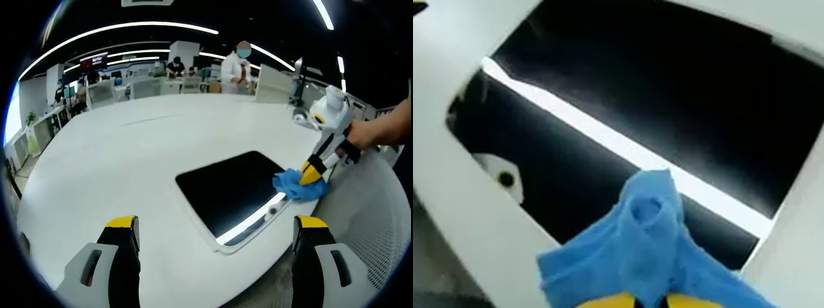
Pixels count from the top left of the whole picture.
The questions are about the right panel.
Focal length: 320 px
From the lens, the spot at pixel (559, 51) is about 8.4 inches away.
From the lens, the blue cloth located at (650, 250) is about 4.3 inches away.
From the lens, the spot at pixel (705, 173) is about 5.7 inches away.
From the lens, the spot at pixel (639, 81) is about 7.1 inches away.
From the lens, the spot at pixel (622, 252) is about 4.5 inches away.
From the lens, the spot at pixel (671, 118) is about 6.4 inches away.
